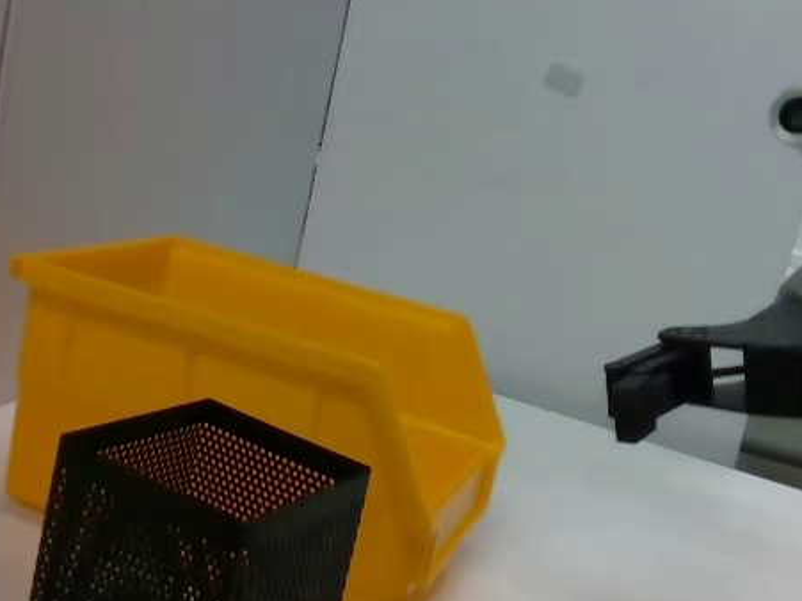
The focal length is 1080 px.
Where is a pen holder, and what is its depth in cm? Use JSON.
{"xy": [185, 548], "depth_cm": 30.4}
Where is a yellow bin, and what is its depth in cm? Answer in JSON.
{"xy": [267, 381], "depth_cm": 46.0}
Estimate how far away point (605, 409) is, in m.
0.903
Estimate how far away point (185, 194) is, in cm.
76.2
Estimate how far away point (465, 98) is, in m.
0.906
